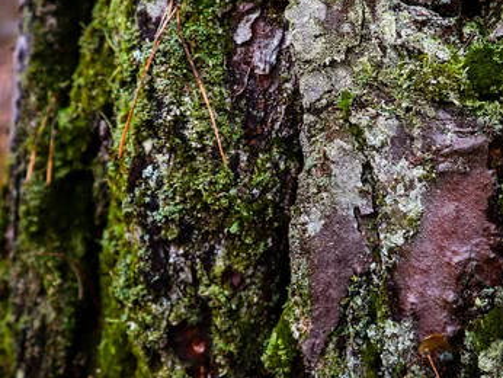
Before I go further, how long is the pine needle at x=201, y=90?
The real-world length of the pine needle at x=201, y=90 comes to approximately 2.2 inches.
Let me know the depth of the pine needle at x=201, y=90.
The range from the camera to the pine needle at x=201, y=90 is 7.8 inches.
Along the viewing direction, how far away is the clump of moss at x=461, y=77?
The depth of the clump of moss at x=461, y=77 is 6.8 inches.
